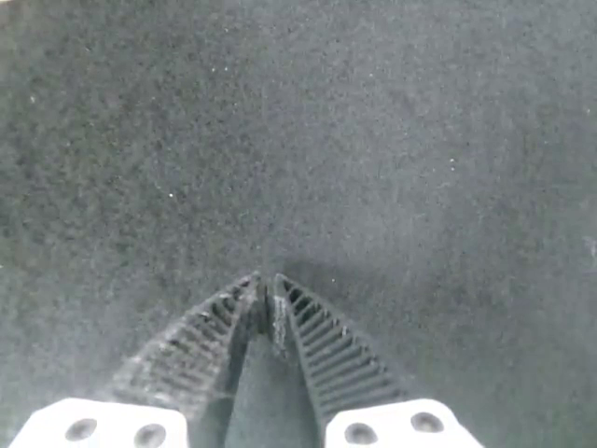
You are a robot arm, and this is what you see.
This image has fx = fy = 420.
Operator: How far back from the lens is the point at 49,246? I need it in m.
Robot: 0.135 m
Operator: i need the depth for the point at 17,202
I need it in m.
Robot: 0.136 m
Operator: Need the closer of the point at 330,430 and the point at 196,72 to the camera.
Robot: the point at 330,430
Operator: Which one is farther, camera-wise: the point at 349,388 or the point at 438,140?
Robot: the point at 438,140
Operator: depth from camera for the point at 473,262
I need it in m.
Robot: 0.142 m
